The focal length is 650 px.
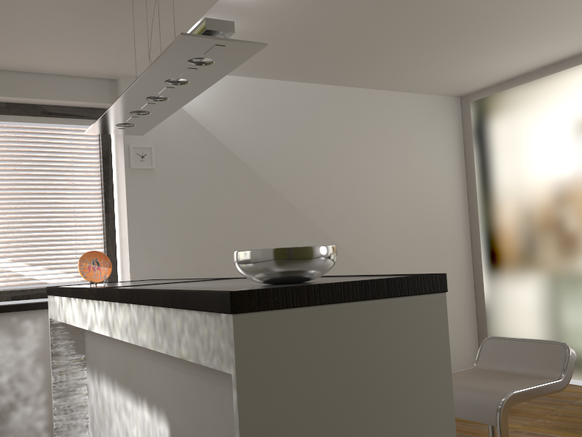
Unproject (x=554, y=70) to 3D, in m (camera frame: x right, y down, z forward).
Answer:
(2.28, -1.28, 5.55)

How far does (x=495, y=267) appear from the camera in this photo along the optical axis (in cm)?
617

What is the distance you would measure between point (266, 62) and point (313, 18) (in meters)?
0.94

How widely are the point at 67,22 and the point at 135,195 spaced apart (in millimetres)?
1454

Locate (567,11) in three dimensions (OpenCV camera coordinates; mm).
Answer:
(1858, -1390, 4322)

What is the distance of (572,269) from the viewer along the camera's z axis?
5393 mm

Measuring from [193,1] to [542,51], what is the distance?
299 centimetres

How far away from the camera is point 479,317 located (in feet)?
21.0

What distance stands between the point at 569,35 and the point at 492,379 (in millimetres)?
3515

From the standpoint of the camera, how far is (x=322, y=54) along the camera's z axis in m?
4.97

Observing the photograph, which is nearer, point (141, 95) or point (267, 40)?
point (141, 95)

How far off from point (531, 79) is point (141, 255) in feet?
12.2

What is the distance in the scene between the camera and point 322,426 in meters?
1.60

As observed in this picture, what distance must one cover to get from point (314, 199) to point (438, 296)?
3883 mm

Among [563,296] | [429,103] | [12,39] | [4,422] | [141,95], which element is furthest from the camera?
[429,103]

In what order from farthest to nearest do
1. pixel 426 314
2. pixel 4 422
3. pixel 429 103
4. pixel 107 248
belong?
pixel 429 103 → pixel 107 248 → pixel 4 422 → pixel 426 314

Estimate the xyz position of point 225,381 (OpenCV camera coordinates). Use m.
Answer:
(-0.21, 0.53, 2.11)

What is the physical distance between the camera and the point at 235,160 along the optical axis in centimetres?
535

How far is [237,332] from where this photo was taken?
1519 mm

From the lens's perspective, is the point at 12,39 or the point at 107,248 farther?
the point at 107,248

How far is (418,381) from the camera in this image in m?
1.75

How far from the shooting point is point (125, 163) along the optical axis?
4.92 meters

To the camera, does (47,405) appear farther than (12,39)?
Yes
